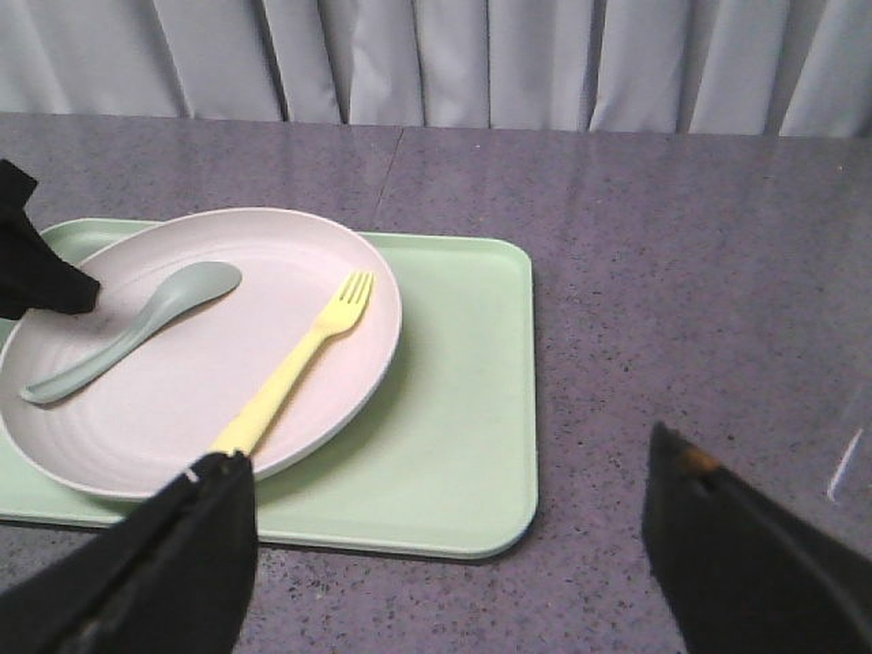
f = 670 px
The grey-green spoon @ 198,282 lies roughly 377 mm from the fingertips.
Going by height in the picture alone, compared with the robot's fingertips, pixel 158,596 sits lower.
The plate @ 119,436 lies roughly 308 mm from the fingertips.
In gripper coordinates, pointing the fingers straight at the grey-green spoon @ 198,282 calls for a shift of 163 mm left and 70 mm down.
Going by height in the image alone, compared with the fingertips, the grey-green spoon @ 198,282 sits higher.
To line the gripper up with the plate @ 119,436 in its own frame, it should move 175 mm left and 122 mm down.
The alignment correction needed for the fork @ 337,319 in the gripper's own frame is 67 mm left and 88 mm down.
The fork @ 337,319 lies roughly 328 mm from the fingertips.
